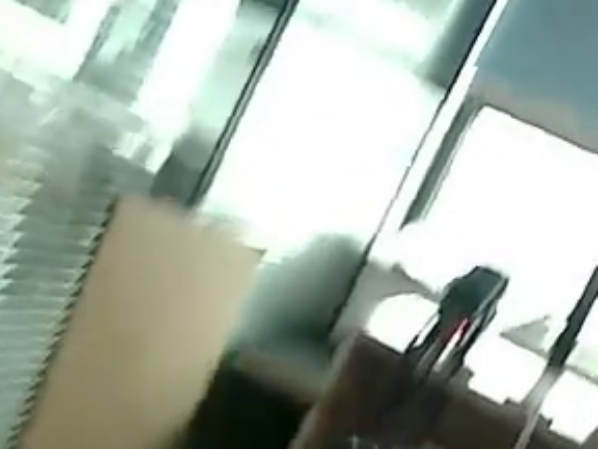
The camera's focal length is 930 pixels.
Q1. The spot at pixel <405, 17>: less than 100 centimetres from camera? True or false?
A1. False

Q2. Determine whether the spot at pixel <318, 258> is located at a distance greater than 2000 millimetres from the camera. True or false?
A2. True

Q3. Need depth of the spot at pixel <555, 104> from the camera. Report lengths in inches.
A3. 114.7 inches

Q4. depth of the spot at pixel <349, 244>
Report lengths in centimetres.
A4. 259.2 centimetres

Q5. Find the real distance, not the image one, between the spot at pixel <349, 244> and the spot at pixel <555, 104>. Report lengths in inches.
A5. 33.6 inches

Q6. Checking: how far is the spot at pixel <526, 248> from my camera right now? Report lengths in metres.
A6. 2.982 metres

